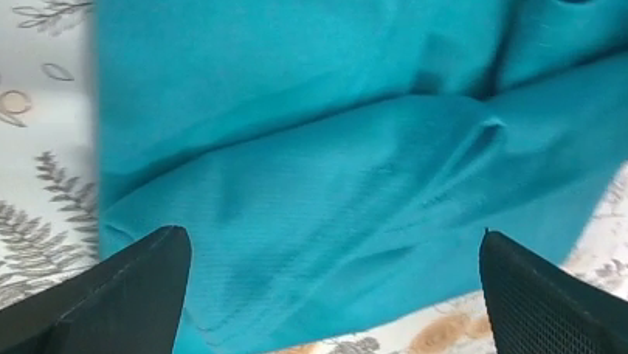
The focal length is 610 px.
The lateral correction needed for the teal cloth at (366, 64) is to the right.
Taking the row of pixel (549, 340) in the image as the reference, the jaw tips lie above it.
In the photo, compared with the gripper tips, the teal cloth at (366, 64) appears higher.
